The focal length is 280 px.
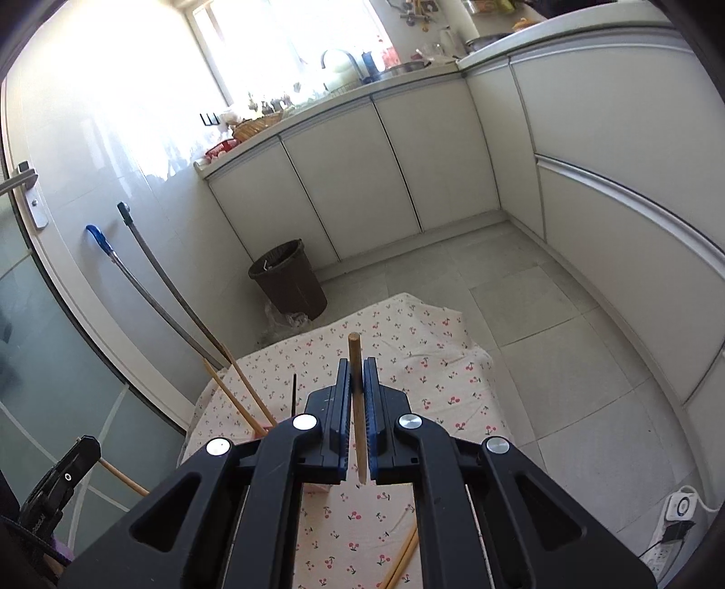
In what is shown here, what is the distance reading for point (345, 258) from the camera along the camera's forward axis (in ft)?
4.262

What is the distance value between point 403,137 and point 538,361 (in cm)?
92.8

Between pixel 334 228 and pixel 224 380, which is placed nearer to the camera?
pixel 224 380

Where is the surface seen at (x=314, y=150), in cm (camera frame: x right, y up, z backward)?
(-17.4, 60.0, -99.9)

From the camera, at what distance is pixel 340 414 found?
0.085 metres

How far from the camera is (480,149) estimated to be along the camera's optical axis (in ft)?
3.182

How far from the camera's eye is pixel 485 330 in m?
0.766

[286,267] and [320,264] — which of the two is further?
[320,264]

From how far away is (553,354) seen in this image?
1.937ft

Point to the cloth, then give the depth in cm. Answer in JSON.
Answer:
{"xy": [431, 362], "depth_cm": 43.5}

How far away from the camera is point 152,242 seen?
711 millimetres

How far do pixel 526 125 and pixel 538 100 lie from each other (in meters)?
0.133

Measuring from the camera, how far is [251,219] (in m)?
1.171

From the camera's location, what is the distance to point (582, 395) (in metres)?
0.465

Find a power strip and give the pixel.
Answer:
[660, 555]

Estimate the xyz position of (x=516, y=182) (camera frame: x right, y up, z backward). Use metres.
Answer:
(0.597, 0.438, -0.857)

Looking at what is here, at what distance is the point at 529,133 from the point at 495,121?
232 mm

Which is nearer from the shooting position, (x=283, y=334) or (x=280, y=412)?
(x=280, y=412)

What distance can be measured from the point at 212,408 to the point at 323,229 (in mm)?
885
